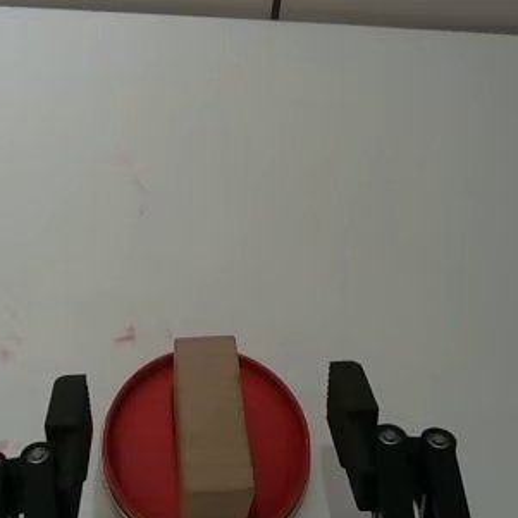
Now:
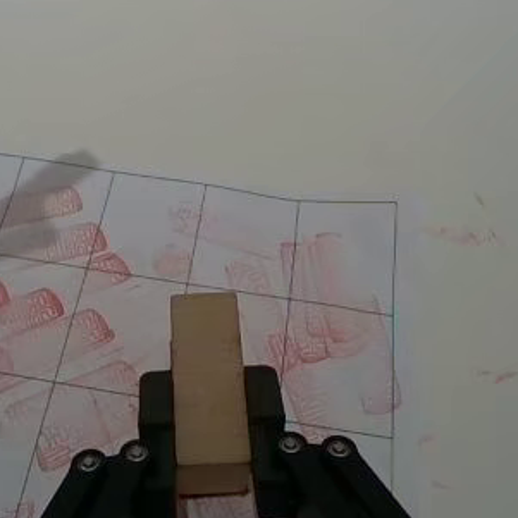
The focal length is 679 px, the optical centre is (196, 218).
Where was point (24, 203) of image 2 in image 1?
out of view
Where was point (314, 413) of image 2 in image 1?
out of view
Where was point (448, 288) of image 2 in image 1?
out of view
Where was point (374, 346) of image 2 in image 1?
out of view
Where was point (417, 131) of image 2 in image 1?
out of view
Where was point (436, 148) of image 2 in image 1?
out of view
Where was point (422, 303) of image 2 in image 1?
out of view
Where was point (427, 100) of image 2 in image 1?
out of view
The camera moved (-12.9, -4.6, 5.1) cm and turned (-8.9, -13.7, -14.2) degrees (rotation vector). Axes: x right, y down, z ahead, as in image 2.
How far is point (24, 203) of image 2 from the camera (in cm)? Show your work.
Same point in image 1: out of view, so can't triangulate
Depth by eye ≈ 23.8 cm
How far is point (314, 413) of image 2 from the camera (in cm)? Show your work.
Same point in image 1: out of view, so can't triangulate
Depth by eye ≈ 20.8 cm
